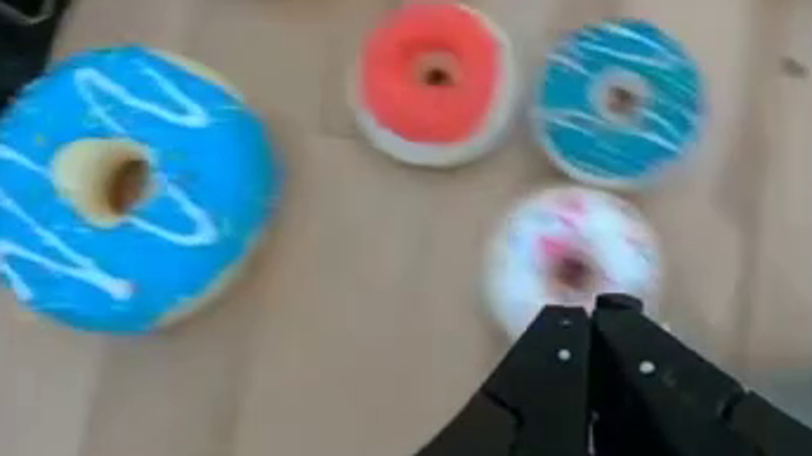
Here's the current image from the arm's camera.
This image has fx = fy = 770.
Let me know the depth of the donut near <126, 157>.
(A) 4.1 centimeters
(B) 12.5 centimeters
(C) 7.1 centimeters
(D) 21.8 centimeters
(D)

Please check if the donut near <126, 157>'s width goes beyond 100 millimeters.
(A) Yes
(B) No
(B)

